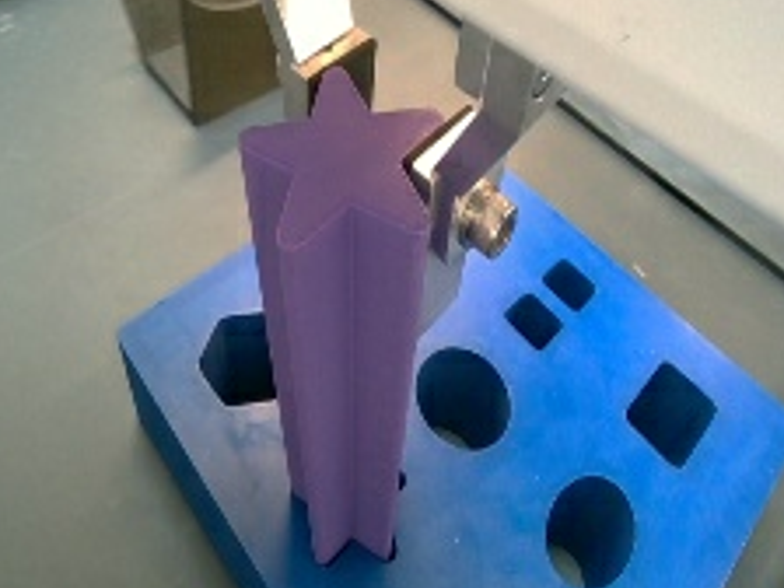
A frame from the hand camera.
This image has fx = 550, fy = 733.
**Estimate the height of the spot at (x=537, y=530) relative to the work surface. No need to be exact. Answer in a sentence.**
It's 6 centimeters up.

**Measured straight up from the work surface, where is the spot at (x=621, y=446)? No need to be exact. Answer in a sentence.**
Its height is 6 centimeters.

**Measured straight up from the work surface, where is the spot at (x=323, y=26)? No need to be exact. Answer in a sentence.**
It's 18 centimeters up.

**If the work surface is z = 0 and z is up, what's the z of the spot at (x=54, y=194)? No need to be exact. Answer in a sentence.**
Its height is 0 centimeters.

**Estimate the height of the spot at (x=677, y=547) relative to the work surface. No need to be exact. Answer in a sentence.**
It's 6 centimeters up.

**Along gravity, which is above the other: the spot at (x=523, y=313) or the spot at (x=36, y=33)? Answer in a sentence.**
The spot at (x=523, y=313) is higher.

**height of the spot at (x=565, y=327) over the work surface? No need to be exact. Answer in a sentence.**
It's 5 centimeters up.

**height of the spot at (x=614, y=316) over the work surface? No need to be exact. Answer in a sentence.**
It's 5 centimeters up.

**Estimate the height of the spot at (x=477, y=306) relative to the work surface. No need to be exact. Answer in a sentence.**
It's 6 centimeters up.

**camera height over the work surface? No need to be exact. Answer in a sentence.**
It's 24 centimeters up.

